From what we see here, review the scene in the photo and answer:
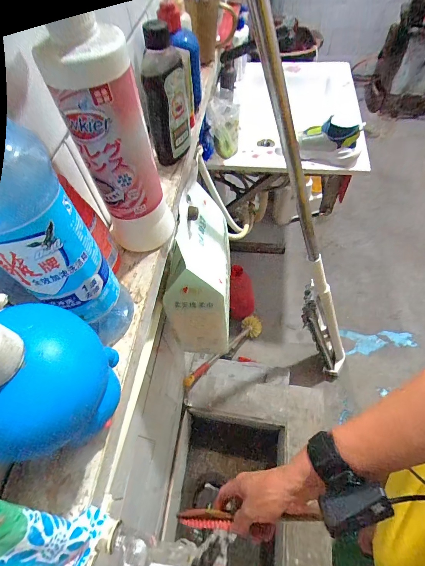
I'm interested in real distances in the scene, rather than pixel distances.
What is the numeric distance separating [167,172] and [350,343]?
115.3cm

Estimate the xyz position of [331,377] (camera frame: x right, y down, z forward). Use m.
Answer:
(0.468, 0.372, 1.184)

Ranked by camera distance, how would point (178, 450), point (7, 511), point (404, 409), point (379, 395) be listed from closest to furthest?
1. point (7, 511)
2. point (404, 409)
3. point (178, 450)
4. point (379, 395)

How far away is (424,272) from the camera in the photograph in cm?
142.4

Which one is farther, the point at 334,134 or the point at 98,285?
the point at 334,134

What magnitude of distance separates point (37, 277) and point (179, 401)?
818 millimetres

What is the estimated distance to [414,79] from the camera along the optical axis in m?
2.078

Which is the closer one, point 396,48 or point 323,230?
point 323,230

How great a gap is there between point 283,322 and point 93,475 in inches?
46.05

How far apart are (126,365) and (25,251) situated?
14.2 cm

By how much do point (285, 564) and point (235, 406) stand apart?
1.250 feet

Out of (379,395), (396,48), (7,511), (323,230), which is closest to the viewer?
(7,511)

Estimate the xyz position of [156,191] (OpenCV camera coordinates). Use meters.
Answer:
(-0.054, -0.088, 0.291)

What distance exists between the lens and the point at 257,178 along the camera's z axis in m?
1.082

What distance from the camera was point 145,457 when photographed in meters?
0.823

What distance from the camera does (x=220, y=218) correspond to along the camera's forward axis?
1.831ft

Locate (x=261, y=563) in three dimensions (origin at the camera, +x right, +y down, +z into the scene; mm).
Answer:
(120, 685, 734)

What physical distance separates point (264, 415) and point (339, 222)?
1.018 m

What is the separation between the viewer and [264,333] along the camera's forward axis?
1.282 meters

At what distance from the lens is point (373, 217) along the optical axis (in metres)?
1.525

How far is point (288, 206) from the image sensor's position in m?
1.515

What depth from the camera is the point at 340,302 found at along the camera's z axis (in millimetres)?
1351

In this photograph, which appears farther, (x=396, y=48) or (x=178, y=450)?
(x=396, y=48)
